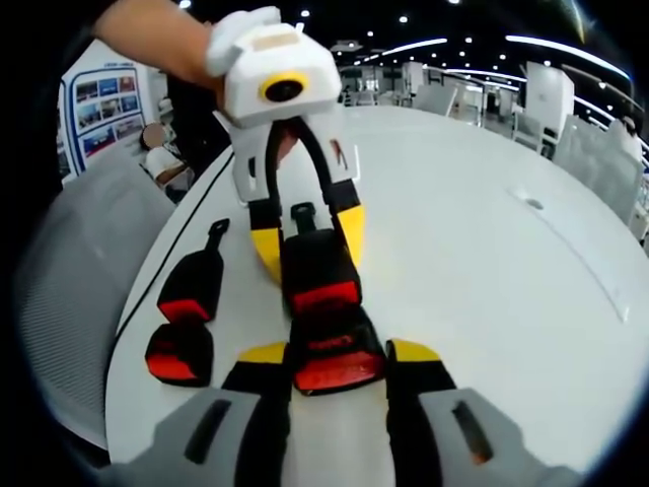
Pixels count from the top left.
So how far away from us is the point at 261,298 in this picture in inches? Digits only.
=> 6.3
Tell me: the point at 493,130 or the point at 321,129, which is nearer the camera?
=> point at 321,129
Which is farther away in this picture, the point at 366,345 or the point at 426,291?
=> point at 426,291
Looking at this photo, what's the depth of the point at 399,121 in inches? Digits only.
=> 28.5
Estimate depth: the point at 168,301. Use inches. Digits only.
=> 4.9
Please estimate how far the point at 321,129 lies from the point at 493,130. Use inches. Digits only.
=> 228.0
How much is the distance from the point at 168,301 to the point at 426,291 in inches? Digits only.
=> 7.7
